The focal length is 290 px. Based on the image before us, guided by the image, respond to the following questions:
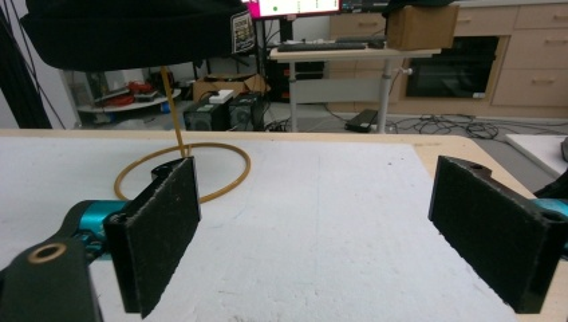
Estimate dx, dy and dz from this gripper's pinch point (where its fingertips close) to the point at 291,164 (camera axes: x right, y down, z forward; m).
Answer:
(0.001, -0.002, 0.255)

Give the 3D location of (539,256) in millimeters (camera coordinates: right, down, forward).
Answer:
(56, 21, 63)

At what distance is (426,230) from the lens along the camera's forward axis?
249mm

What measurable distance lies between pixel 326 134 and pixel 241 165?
181mm

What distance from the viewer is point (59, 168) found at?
0.385 meters

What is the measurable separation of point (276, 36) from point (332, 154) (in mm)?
3006

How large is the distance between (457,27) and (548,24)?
1.890 feet

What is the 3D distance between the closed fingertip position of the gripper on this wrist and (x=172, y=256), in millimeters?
55

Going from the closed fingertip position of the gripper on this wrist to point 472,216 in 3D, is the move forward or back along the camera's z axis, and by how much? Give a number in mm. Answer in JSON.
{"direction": "back", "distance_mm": 29}

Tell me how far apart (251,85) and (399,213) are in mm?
2528

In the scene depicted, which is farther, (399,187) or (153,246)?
(399,187)

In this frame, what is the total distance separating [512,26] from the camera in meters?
2.103

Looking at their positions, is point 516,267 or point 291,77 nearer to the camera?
point 516,267

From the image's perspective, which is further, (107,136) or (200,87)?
(200,87)

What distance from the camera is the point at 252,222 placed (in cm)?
26.8

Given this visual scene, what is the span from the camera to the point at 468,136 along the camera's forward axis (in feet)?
6.708

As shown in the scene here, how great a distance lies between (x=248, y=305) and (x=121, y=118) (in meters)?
3.000

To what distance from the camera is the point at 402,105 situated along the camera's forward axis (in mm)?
2508

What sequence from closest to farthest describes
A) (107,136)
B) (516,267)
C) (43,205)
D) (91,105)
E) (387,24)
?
(516,267)
(43,205)
(107,136)
(387,24)
(91,105)

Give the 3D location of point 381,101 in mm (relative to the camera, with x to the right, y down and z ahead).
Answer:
(627, -381, 1873)

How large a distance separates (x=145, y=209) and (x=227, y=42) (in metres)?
0.211

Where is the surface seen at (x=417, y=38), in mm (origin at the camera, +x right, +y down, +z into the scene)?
(608, -556, 1317)

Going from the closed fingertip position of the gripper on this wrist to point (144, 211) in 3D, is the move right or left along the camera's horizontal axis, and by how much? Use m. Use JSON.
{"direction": "left", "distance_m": 0.042}

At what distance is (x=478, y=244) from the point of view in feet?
0.268

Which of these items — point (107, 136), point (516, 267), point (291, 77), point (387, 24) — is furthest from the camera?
point (291, 77)

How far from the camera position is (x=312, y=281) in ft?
0.677

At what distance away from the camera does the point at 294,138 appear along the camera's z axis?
0.465 m
